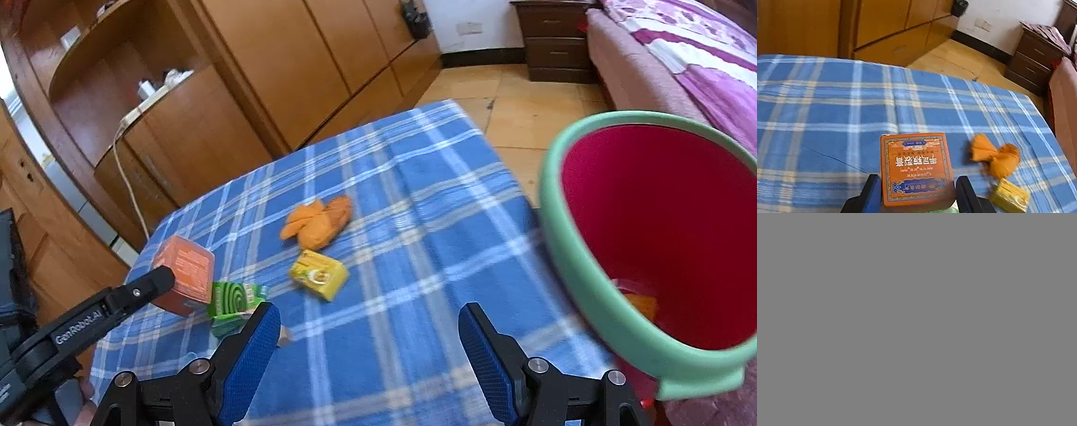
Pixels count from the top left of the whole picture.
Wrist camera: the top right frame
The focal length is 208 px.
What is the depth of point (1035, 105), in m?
1.580
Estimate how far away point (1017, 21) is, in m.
1.711
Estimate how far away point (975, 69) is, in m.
1.725
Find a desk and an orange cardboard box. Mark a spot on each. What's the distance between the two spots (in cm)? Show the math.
Desk: at (788, 123), depth ~ 21.1 cm
Orange cardboard box: at (917, 170), depth ~ 12.4 cm
Gap in the image plane ~ 15.8 cm
Depth gap = 21.1 - 12.4 = 8.7 cm
Straight-line distance = sqrt(gap in the image plane**2 + depth gap**2) = sqrt(15.8**2 + 8.7**2) = 18.0 cm
